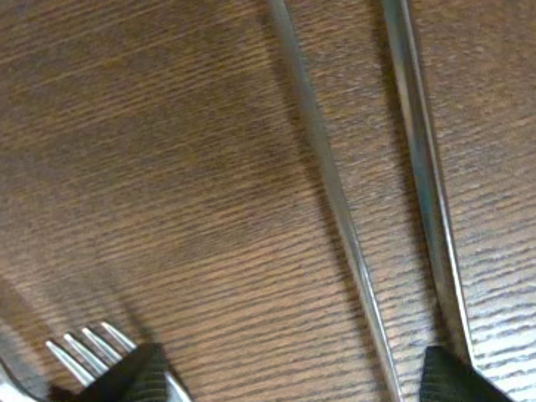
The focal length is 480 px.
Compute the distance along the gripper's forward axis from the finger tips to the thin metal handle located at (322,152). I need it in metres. Around 0.062 m to go.
